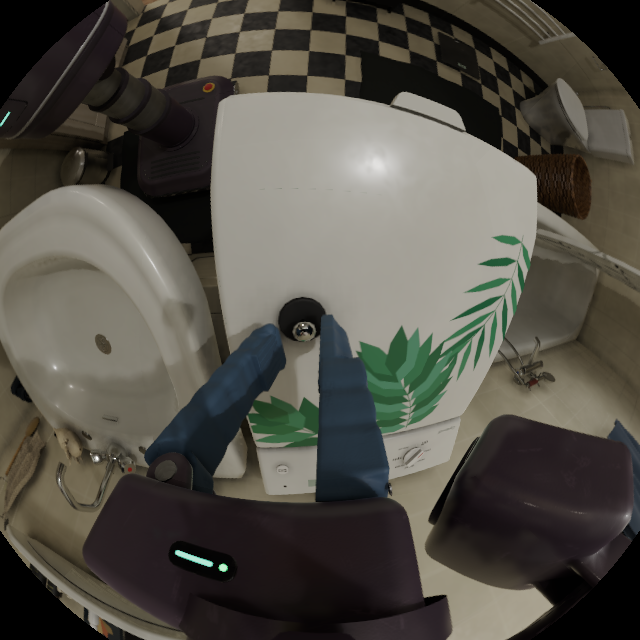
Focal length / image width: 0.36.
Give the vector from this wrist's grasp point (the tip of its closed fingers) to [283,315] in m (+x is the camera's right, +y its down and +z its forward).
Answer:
(-0.036, -0.017, 0.013)

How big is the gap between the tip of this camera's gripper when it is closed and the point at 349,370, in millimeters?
89

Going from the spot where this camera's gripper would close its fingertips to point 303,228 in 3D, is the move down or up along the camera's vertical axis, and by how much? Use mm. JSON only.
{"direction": "up", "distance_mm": 87}

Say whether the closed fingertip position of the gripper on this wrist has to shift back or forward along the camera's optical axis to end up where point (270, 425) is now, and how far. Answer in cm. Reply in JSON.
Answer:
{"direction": "forward", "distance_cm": 9.9}

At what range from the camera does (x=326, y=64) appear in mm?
603

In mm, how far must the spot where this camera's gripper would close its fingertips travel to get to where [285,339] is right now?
51

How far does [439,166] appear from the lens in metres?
0.16

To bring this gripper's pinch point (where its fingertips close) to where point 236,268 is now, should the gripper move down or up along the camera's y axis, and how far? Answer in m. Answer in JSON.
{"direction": "up", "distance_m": 0.057}

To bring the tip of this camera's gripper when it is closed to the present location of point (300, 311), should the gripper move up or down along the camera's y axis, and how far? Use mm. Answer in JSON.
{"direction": "up", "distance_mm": 20}

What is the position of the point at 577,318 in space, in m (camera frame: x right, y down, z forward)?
(1.890, -0.011, 0.925)

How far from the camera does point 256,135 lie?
0.14m

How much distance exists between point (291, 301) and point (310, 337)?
3.6 cm

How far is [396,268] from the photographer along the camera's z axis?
0.676 ft

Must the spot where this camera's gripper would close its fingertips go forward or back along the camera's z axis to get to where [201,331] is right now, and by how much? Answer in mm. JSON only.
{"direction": "forward", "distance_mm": 74}

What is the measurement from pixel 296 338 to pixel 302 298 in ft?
0.12

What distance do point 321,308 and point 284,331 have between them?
0.04 m

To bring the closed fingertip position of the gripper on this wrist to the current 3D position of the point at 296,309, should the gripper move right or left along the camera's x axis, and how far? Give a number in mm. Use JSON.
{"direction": "left", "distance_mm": 24}

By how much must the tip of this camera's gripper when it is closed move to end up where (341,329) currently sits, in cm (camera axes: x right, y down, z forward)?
(1.4, -0.5, -1.7)

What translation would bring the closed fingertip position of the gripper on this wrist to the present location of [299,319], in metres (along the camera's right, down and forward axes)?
(-0.022, -0.013, 0.017)

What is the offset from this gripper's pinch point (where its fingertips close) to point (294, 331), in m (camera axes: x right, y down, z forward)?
(-0.024, -0.003, 0.001)
